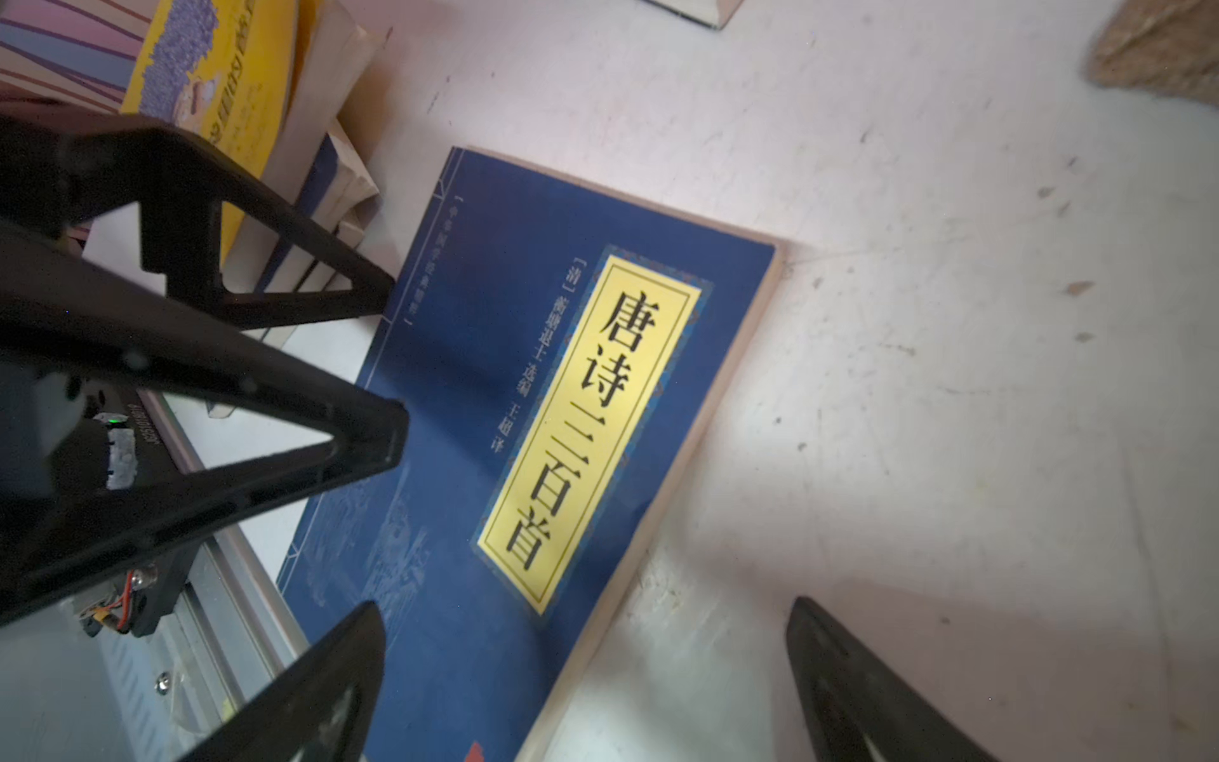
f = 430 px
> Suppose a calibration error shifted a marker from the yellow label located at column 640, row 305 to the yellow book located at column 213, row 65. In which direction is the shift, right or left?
left
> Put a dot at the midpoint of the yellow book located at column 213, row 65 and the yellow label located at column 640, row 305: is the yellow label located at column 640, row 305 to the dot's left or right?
right
